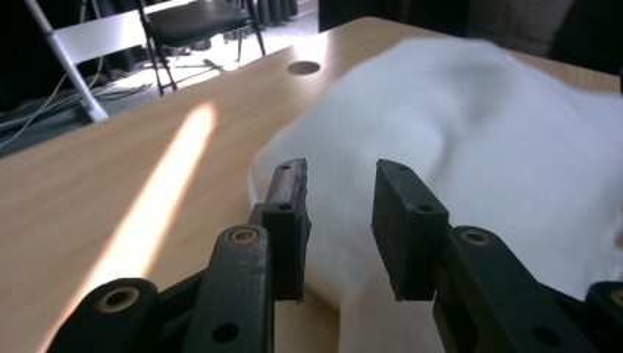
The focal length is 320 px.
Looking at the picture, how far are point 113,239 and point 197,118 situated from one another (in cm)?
18.0

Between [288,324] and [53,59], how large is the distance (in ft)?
6.88

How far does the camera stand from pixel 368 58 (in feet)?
1.61

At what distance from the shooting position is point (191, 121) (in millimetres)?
384

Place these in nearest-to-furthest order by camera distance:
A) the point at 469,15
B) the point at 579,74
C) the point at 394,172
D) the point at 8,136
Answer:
the point at 394,172
the point at 579,74
the point at 469,15
the point at 8,136

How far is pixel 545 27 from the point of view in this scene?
3.439ft

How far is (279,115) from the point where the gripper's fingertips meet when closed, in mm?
284

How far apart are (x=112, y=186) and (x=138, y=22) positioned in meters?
1.68

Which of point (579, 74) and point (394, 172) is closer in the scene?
point (394, 172)

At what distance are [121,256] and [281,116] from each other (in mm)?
220

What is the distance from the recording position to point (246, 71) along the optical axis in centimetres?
48.0

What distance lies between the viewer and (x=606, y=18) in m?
0.92

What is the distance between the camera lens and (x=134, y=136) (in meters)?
0.37

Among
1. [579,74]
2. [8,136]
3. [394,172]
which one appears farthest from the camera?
[8,136]

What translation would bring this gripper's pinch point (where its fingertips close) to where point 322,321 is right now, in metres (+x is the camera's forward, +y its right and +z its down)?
(0.085, -0.003, 0.083)

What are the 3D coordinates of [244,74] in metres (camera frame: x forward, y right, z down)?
(0.472, -0.099, -0.152)

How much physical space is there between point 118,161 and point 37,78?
1.88 m

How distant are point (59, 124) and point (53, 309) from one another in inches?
71.49

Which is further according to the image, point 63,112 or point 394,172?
point 63,112

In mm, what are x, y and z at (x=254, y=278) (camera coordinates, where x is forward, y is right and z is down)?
(59, -10, 19)

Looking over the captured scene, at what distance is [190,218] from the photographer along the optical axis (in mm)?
269

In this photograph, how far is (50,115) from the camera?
1.67 metres

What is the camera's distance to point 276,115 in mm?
382

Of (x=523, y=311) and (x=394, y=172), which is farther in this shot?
(x=394, y=172)

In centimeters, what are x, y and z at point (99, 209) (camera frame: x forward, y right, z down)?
(28.3, -19.0, 2.9)

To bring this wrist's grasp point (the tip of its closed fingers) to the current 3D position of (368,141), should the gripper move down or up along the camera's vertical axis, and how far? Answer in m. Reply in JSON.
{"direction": "up", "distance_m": 0.030}

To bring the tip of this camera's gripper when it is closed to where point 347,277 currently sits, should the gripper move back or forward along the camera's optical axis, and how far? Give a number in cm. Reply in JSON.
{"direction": "forward", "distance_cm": 7.2}
